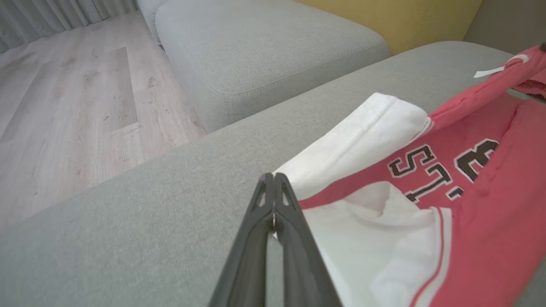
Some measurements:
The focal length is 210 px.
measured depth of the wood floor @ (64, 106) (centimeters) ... 115.4
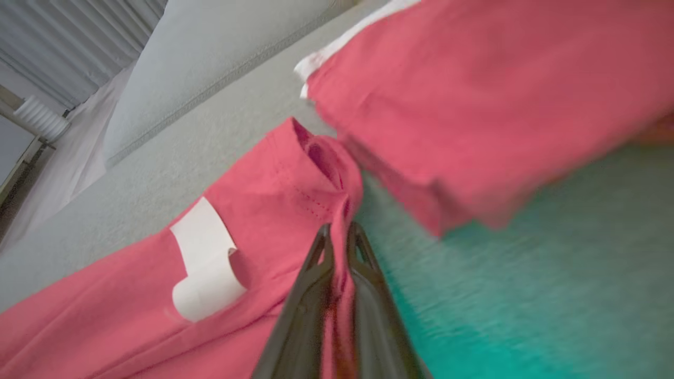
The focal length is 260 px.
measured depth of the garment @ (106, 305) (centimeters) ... 11.9
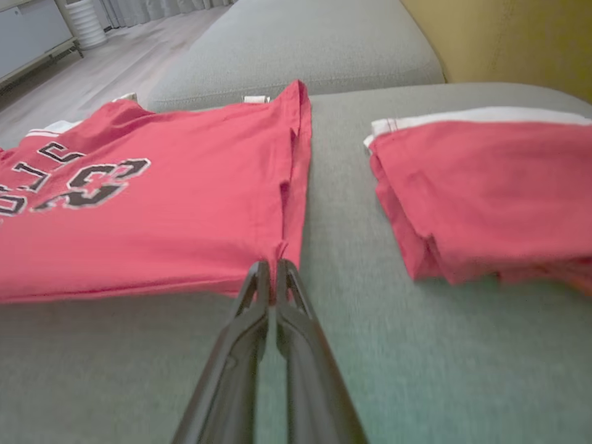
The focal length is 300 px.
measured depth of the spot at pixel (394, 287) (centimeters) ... 17.4
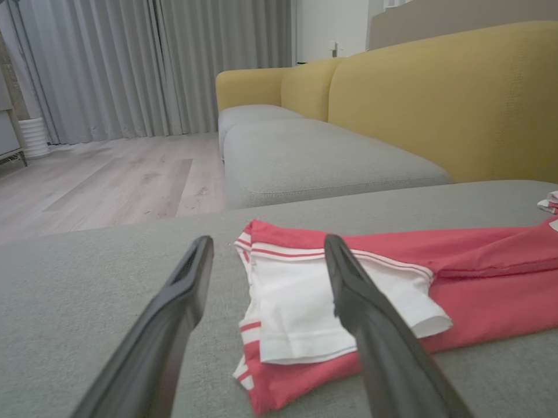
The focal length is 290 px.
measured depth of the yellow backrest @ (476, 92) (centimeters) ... 69.4
